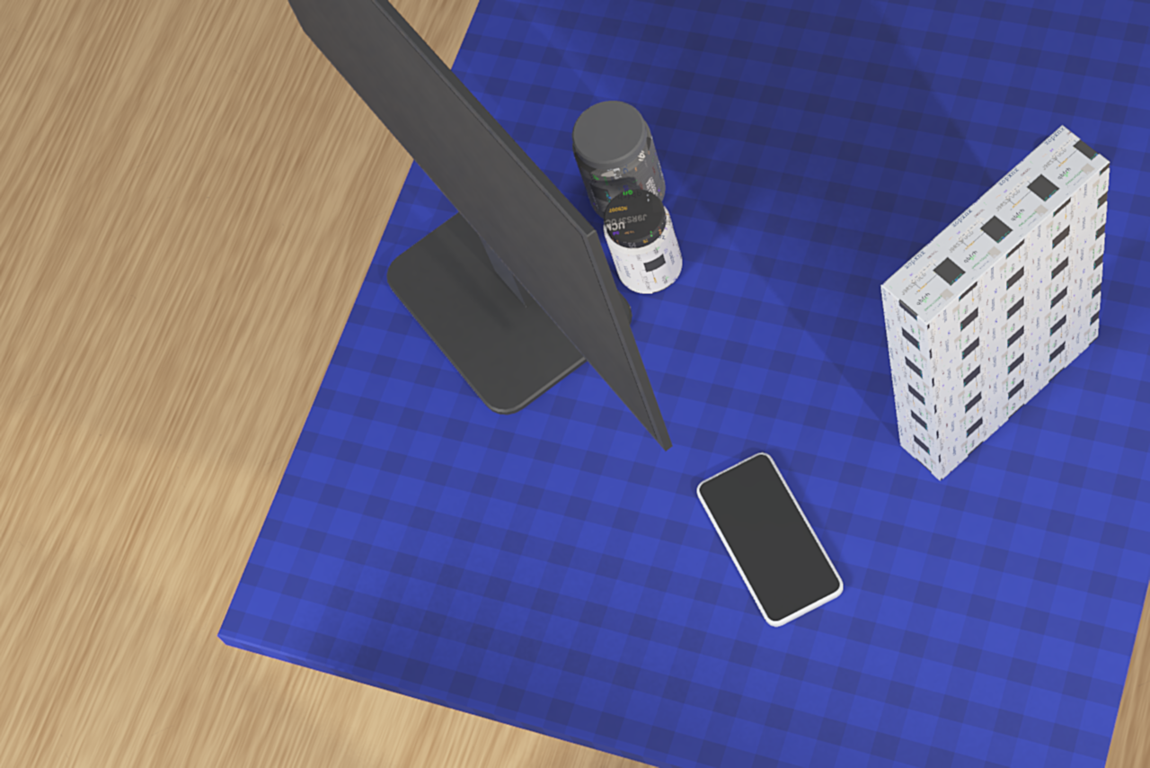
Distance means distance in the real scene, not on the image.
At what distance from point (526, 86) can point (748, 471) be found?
0.50m

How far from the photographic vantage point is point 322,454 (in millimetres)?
2032

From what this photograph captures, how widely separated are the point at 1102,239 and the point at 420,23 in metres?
1.59

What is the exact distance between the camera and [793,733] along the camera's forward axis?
182.4cm

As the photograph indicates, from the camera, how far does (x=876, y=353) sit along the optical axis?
6.455ft

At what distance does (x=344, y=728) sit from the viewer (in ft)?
8.80

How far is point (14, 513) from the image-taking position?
9.557ft

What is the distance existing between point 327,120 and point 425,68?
1.53m

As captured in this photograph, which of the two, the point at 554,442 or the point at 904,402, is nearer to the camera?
the point at 904,402

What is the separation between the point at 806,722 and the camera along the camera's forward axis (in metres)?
1.83

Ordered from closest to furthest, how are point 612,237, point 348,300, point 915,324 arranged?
point 915,324 < point 612,237 < point 348,300

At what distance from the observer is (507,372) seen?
2021mm

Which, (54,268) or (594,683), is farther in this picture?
(54,268)

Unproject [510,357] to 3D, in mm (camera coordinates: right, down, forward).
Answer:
(-62, -26, 2028)

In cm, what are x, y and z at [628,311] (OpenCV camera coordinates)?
(5.1, -7.0, 202.5)

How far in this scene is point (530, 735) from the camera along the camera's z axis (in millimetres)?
2631

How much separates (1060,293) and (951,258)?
18.1 centimetres
